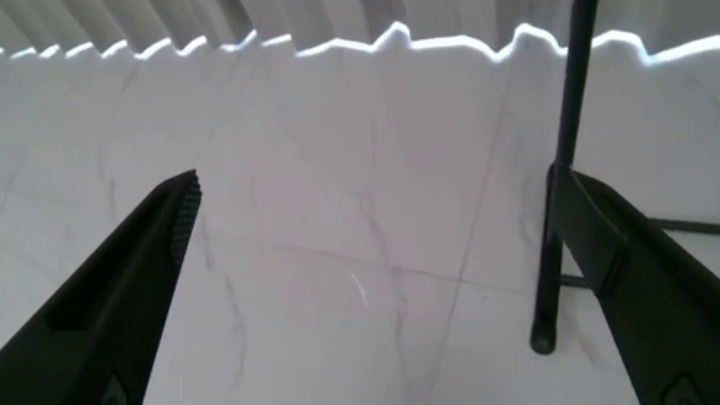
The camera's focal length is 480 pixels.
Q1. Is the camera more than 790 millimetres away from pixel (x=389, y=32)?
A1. yes

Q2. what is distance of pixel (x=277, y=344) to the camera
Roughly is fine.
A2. about 868 millimetres

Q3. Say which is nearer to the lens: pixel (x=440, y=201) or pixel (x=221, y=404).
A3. pixel (x=221, y=404)

